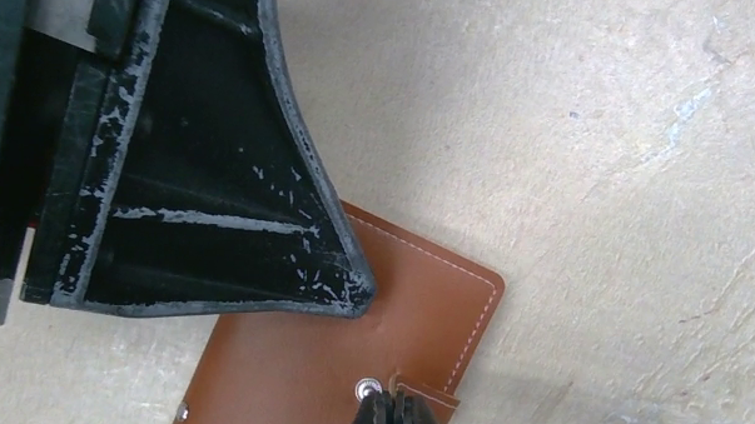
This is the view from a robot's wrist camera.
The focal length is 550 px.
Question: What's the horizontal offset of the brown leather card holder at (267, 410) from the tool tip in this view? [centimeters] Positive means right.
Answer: -4.6

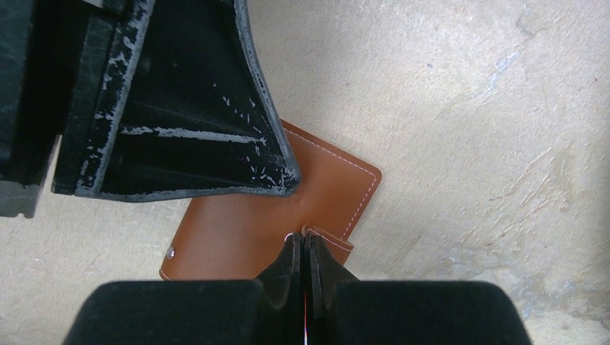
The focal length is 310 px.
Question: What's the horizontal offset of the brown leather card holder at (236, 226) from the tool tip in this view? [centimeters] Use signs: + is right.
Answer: -3.9

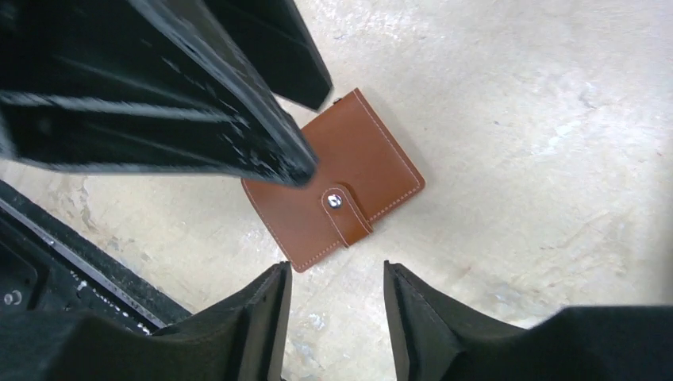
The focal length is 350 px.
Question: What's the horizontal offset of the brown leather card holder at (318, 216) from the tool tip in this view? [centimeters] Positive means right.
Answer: -1.4

